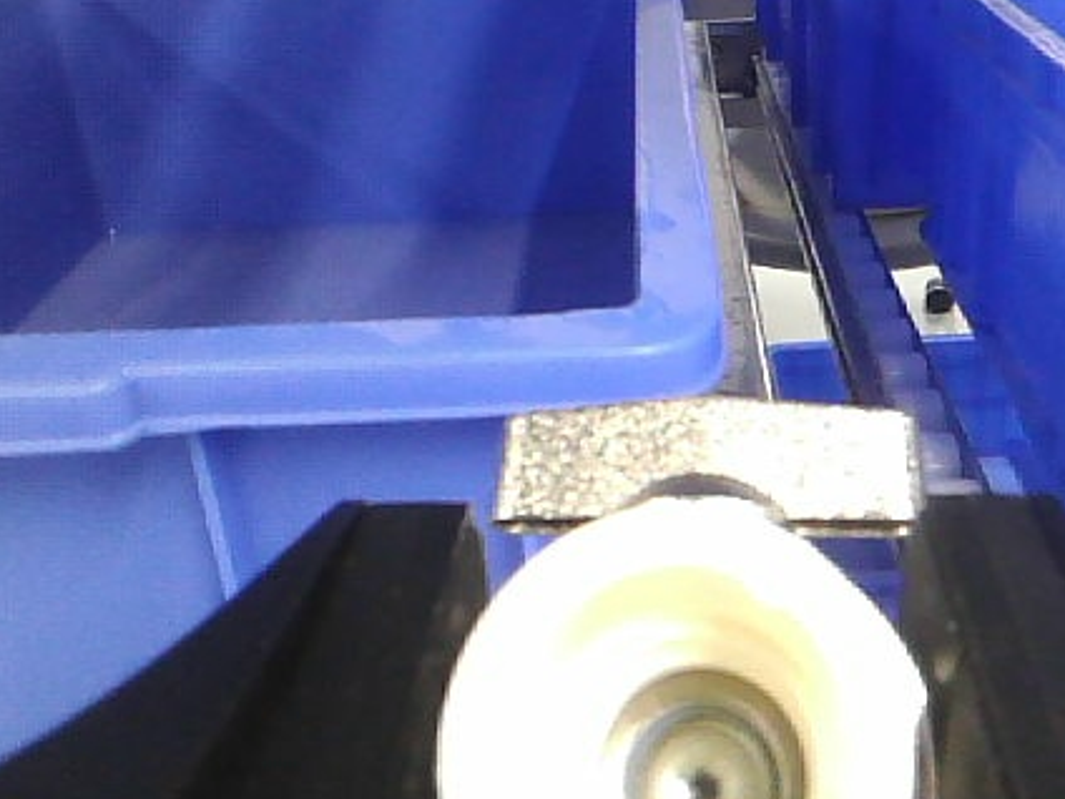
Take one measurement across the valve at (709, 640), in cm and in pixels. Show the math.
True size ≈ 3.3 cm
Endpoints: (468, 640), (902, 640)
Size in the image = 902 - 468 = 434 px
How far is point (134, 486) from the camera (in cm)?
25.7
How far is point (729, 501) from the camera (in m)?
0.103
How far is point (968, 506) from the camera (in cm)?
10.4
